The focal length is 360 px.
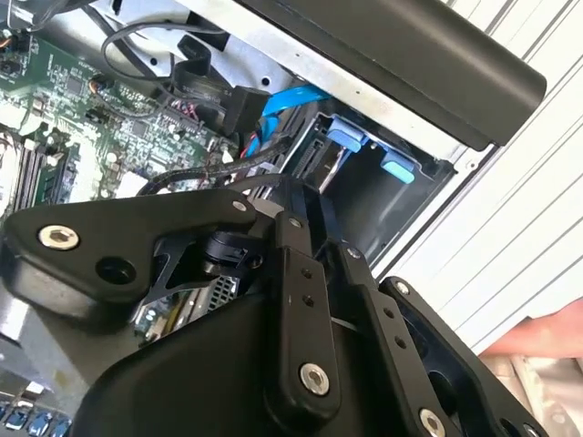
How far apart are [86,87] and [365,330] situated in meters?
0.315

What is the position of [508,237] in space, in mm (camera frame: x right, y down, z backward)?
(221, 21, -363)

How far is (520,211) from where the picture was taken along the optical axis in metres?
0.347

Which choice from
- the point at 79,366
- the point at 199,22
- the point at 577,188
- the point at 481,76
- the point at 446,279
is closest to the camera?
the point at 79,366

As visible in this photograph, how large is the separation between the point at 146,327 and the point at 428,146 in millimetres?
385

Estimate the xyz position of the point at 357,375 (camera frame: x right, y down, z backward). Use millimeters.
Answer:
(15, 35, -80)

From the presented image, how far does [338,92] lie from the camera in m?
0.146

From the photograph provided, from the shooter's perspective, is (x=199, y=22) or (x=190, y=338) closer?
(x=190, y=338)

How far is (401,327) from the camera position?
3.63 inches

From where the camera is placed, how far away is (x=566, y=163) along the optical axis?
0.319 meters

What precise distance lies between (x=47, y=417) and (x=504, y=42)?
1.735ft

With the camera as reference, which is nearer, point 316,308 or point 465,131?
point 316,308

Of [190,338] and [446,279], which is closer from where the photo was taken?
[190,338]

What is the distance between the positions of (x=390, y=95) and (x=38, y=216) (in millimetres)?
129

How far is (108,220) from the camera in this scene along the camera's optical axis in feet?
0.261

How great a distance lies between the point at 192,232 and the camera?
9.4cm

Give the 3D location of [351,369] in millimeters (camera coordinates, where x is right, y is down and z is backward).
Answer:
(14, 34, -81)

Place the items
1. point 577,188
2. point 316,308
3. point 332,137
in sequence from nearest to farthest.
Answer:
point 316,308, point 332,137, point 577,188

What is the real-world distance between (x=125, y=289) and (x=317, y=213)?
0.311ft

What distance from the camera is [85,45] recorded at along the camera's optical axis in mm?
296

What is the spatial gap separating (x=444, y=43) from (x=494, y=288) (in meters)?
0.344

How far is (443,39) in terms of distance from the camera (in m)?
0.137

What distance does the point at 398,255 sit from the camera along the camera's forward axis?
0.189 meters
